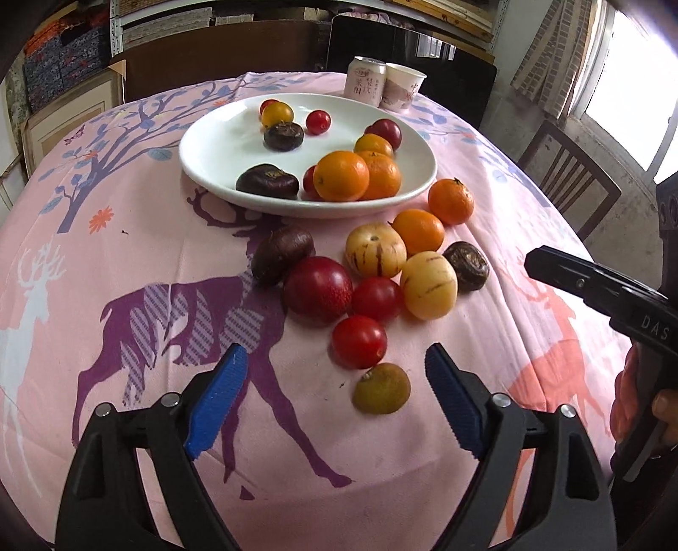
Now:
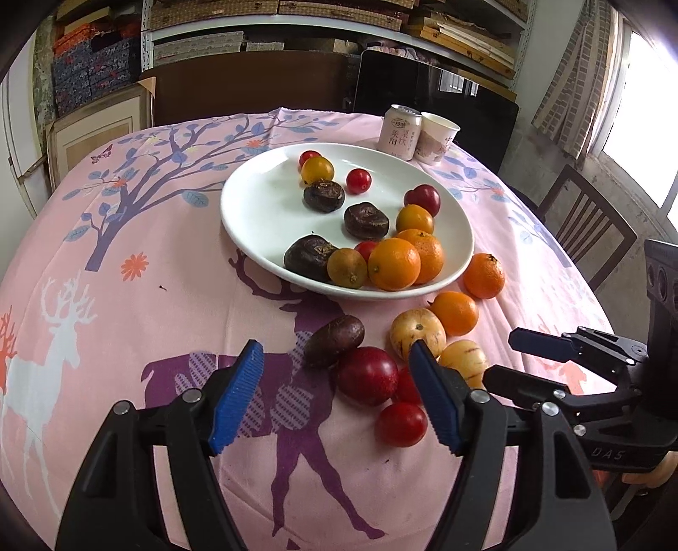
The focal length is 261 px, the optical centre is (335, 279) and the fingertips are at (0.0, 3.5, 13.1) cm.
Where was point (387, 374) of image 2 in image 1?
[339, 285]
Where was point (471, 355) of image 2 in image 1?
[434, 263]
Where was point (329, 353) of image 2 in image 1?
[272, 260]
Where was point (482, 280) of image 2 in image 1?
[448, 204]
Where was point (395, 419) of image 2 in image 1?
[351, 337]
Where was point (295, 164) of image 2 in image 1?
[256, 113]
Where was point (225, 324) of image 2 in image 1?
[179, 256]
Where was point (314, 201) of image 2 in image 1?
[271, 140]
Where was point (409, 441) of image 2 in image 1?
[367, 361]
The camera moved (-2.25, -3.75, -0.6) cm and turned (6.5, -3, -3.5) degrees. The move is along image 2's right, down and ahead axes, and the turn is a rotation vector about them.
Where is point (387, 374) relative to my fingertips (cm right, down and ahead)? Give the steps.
Same point in image 1: (339, 285)
Lens distortion: too large to triangulate
Depth by eye ≈ 14.2 cm
Right of the camera ≈ 3.0 cm
Down from the camera ≈ 5.5 cm
Offset = (right, down, depth) − fingertips = (3.0, 5.5, 14.2) − (0.0, 3.5, 13.1) = (3.0, 2.0, 1.1) cm
Between the fingers? no
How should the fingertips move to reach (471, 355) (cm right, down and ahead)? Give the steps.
Same point in image 1: (434, 263)
Lens distortion: too large to triangulate
Depth by eye ≈ 14.5 cm
Right of the camera ≈ 8.6 cm
Down from the camera ≈ 4.9 cm
Offset = (right, down, depth) − fingertips = (8.6, 4.9, 14.5) − (0.0, 3.5, 13.1) = (8.6, 1.4, 1.4) cm
Between the fingers? no
